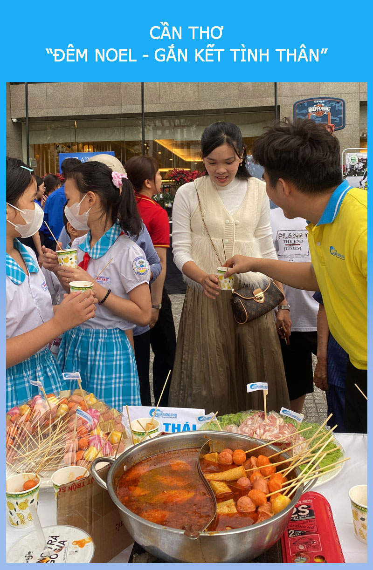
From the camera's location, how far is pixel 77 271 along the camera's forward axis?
2.30 m

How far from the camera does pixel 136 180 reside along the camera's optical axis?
3.92 metres

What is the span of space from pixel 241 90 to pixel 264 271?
38.1 ft

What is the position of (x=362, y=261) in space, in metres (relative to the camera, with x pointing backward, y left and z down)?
(-1.60, -0.63, -0.09)

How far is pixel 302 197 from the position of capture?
1930 millimetres

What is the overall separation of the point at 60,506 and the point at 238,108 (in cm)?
1325

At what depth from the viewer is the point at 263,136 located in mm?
2002

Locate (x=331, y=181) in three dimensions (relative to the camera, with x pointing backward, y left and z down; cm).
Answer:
(-187, -60, -43)

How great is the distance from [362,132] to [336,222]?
12.2 m

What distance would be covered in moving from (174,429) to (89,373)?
0.88 metres

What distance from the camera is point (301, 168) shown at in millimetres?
1873

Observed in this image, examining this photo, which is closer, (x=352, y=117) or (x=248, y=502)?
(x=248, y=502)

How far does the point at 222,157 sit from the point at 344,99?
11.0 meters

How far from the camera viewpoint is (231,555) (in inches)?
36.6

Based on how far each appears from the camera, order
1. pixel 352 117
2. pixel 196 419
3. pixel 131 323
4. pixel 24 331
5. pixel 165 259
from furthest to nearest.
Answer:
pixel 352 117, pixel 165 259, pixel 131 323, pixel 24 331, pixel 196 419

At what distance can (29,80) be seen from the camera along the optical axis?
1.58 meters

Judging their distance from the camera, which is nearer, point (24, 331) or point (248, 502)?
point (248, 502)

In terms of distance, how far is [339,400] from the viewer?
249 centimetres

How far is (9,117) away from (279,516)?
15.5m

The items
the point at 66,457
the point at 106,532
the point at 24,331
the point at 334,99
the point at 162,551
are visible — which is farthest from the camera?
the point at 334,99

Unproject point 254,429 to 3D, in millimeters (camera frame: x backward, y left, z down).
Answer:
(-1712, -260, 551)

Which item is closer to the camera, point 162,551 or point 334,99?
point 162,551

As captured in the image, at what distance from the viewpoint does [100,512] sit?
1.14 meters
